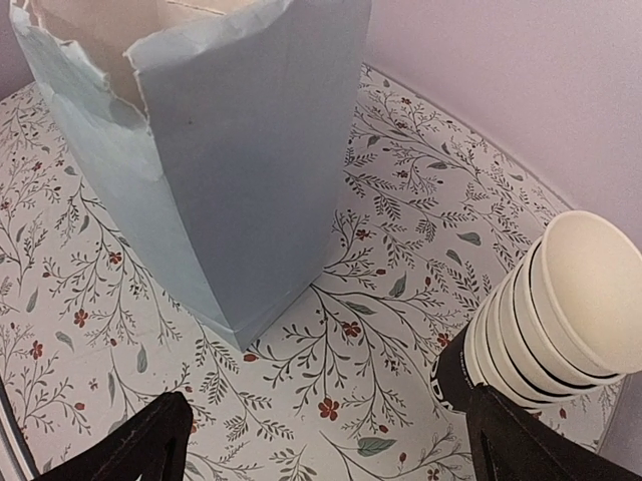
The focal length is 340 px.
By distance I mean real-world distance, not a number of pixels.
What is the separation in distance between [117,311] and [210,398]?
0.12 metres

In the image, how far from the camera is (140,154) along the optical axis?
0.10 m

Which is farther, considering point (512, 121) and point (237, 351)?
point (512, 121)

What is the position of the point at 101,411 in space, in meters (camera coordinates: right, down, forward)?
(-0.192, 0.150, 0.227)

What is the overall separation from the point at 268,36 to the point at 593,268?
19.2 cm

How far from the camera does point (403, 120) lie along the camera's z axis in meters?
0.49

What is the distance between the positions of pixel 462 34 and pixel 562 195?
0.995 feet

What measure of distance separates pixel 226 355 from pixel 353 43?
0.25 metres

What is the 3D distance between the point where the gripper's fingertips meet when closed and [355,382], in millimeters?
195

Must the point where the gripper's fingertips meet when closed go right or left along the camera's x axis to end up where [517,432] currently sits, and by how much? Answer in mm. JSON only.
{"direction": "right", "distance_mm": 48}

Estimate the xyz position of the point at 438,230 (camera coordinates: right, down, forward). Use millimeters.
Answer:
(132, -8, 375)

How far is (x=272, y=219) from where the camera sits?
6.85 inches

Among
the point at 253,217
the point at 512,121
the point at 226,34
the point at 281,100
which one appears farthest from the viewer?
the point at 512,121

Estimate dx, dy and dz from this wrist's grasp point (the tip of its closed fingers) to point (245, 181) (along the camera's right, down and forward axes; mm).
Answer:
(-32, -75, 40)

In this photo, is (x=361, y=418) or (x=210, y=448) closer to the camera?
(x=210, y=448)

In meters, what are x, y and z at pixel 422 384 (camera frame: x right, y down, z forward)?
(0.089, 0.130, 0.276)

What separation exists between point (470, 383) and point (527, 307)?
0.275 feet

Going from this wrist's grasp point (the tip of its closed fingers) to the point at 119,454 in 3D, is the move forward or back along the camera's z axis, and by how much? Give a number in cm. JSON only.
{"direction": "back", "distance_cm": 3.4}

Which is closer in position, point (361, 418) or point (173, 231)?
point (173, 231)

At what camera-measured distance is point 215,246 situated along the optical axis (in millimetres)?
147

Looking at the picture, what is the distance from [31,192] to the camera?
347mm

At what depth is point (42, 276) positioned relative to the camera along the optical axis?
28.7 cm

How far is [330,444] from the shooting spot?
0.24m

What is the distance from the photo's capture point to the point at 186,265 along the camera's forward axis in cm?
16.1

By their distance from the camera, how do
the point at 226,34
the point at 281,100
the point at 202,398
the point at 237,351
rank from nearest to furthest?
the point at 226,34, the point at 281,100, the point at 202,398, the point at 237,351

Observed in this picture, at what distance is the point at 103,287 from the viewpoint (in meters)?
0.29

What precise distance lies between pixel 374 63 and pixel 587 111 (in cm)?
39.7
